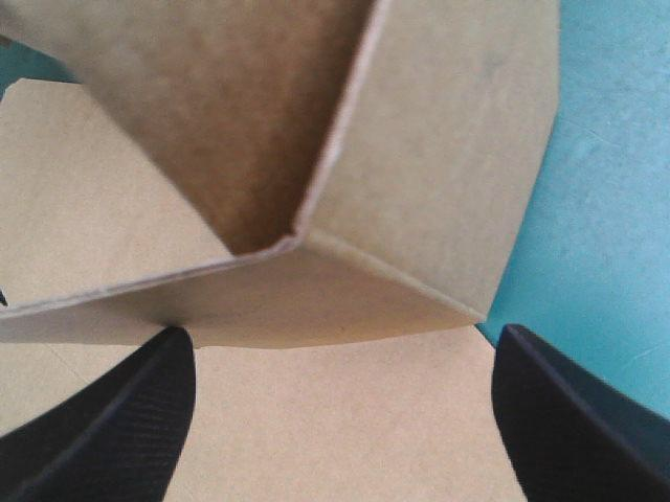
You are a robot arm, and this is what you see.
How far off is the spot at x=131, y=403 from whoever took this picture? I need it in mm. 89 mm
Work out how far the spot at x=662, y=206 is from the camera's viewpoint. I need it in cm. 22.0 cm
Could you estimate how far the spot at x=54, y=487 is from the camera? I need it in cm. 6.5 cm
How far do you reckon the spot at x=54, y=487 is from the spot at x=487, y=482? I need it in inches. 8.5 in
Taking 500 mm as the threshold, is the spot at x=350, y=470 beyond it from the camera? nope
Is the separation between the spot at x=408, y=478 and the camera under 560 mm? yep
